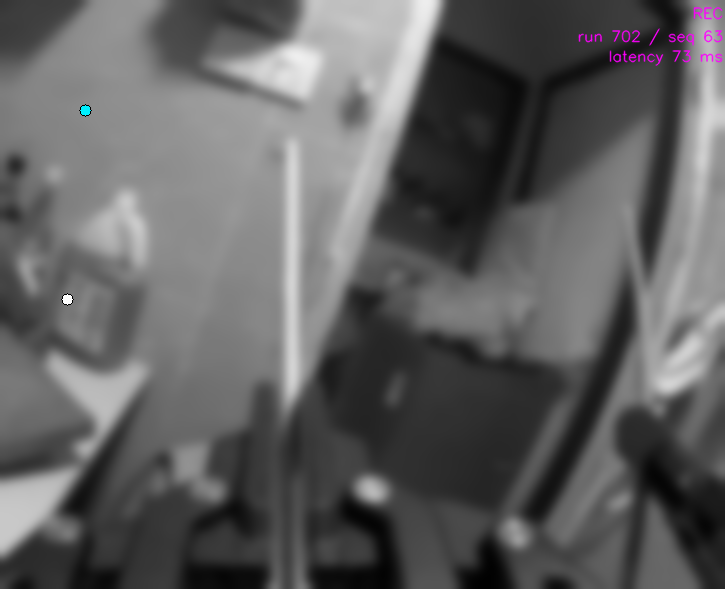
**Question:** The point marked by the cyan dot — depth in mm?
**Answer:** 596 millimetres

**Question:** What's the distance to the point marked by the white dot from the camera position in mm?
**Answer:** 554 millimetres

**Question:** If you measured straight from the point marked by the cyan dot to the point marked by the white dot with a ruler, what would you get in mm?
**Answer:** 300 millimetres

